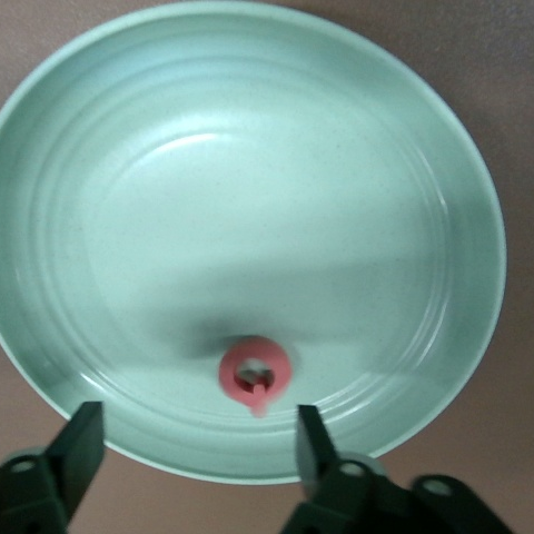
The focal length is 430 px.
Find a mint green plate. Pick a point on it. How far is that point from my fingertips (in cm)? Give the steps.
Where the fingertips would meet: pixel (199, 434), depth ≈ 16.4 cm
Mint green plate: pixel (68, 146), depth ≈ 16.1 cm
Ahead = object depth - fingertip depth = 16.1 - 16.4 = -0.3 cm
Right of the fingertips ≈ -4.9 cm
Down from the fingertips ≈ -10.9 cm
Total distance = √(ahead² + right² + down²) = √((-0.3)² + (-4.9)² + (-10.9)²) = 12.0 cm
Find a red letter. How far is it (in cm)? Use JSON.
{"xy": [255, 374], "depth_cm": 20.0}
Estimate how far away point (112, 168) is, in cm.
16.7
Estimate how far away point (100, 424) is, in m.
0.150
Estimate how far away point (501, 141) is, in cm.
15.0
